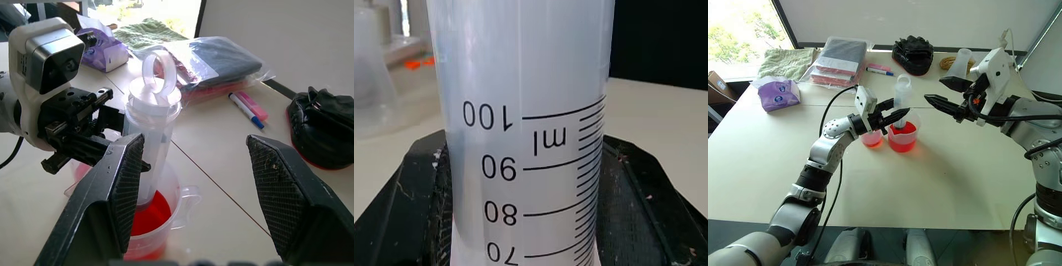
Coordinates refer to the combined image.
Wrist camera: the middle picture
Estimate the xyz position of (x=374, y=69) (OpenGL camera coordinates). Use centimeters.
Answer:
(-17.1, 6.9, -40.6)

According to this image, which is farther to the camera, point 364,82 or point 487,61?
point 364,82

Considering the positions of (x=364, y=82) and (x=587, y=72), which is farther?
(x=364, y=82)

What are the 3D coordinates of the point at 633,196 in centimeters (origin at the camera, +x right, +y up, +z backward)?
(1.8, -1.1, -7.3)

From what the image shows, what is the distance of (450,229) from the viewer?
0.083m

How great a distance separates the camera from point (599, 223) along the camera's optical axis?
0.306ft

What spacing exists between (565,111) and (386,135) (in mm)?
377

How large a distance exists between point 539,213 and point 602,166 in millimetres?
19

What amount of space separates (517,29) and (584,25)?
1.3 centimetres

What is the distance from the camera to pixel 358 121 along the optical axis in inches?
15.89

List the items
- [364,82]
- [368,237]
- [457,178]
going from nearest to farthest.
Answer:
1. [368,237]
2. [457,178]
3. [364,82]

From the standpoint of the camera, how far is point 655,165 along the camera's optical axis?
7.9 centimetres

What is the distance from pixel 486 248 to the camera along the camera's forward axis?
8.5 cm

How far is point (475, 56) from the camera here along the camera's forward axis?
0.229 ft

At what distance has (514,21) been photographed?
2.63 inches

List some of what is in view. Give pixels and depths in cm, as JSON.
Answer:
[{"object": "syringe barrel", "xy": [527, 120], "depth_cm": 7.2}]

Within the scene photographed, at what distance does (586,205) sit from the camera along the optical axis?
86 mm
